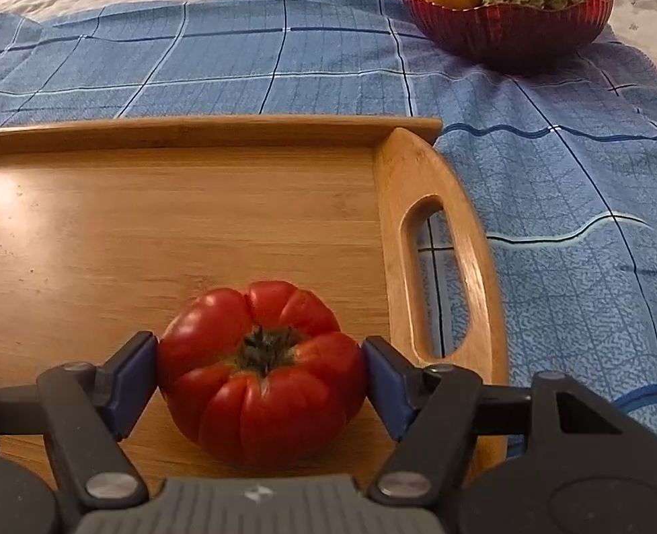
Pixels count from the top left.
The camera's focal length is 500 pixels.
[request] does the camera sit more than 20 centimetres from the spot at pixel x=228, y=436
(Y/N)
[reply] N
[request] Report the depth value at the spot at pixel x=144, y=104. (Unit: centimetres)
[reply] 35.0 centimetres
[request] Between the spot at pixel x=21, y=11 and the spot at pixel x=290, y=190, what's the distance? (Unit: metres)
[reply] 0.683 metres
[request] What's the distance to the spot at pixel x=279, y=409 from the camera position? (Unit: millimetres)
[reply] 119 millimetres
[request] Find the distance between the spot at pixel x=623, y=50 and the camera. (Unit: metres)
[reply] 0.415 metres
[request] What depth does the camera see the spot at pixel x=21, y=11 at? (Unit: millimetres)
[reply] 613 millimetres
